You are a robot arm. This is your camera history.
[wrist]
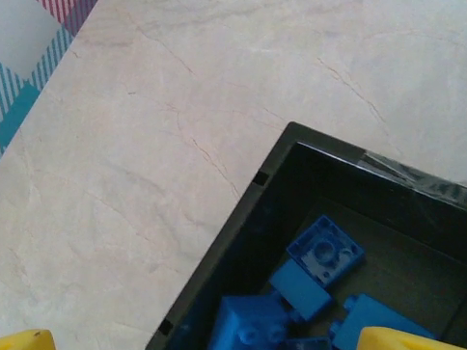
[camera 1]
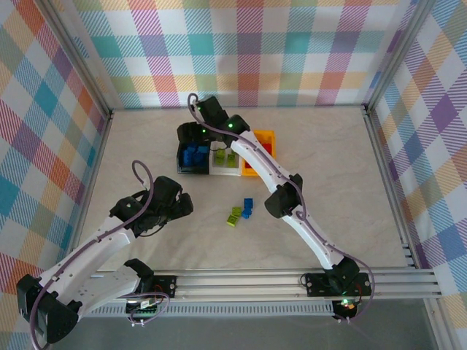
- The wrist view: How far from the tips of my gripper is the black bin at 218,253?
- About 10.2 cm.
